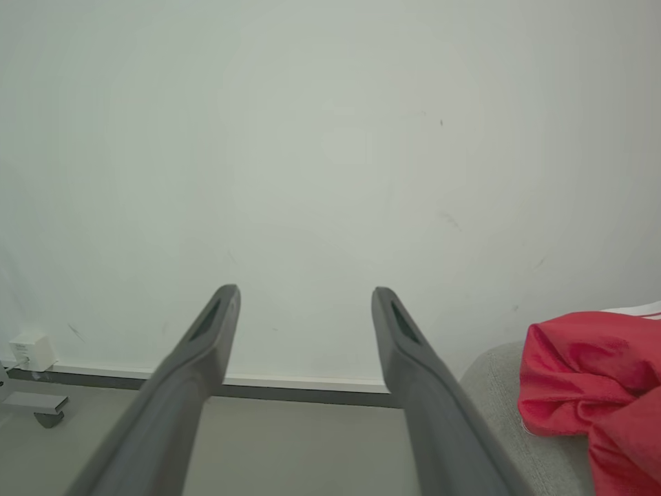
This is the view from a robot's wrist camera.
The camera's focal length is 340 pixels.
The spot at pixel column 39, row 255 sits 75cm from the camera.
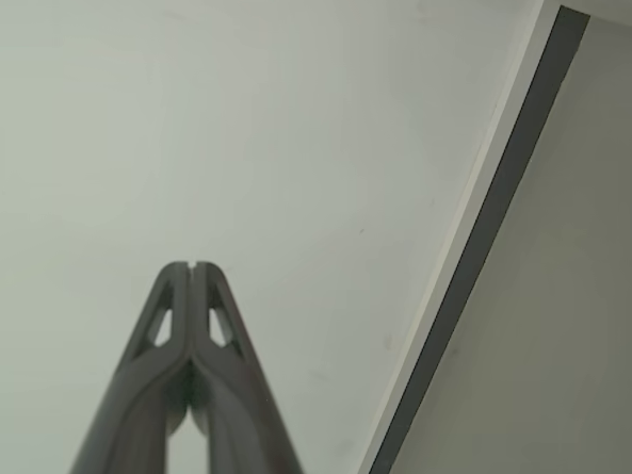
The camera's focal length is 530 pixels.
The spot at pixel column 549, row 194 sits 72cm from the camera.
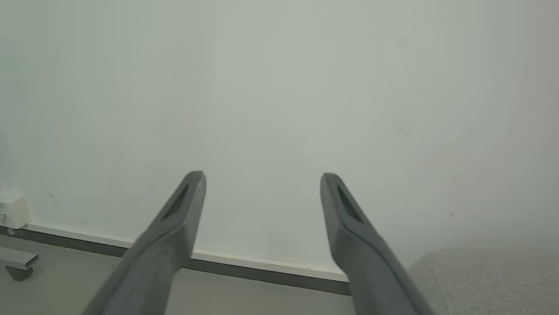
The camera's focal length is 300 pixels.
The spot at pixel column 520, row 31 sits 49cm from the camera.
